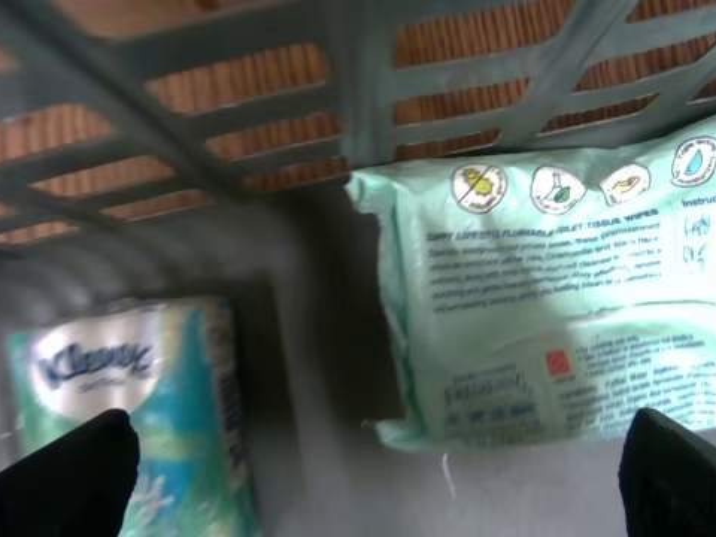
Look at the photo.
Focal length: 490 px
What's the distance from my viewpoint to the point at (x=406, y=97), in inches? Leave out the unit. 3.5
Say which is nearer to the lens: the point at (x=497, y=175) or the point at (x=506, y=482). point at (x=497, y=175)
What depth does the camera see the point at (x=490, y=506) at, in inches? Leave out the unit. 5.5
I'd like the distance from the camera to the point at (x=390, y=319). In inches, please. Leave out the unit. 4.3
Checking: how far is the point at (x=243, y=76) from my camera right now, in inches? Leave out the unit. 2.8
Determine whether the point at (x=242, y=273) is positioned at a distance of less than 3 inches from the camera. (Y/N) N.
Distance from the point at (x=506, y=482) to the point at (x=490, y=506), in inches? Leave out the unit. 0.3
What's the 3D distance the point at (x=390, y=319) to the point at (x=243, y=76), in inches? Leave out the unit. 2.4
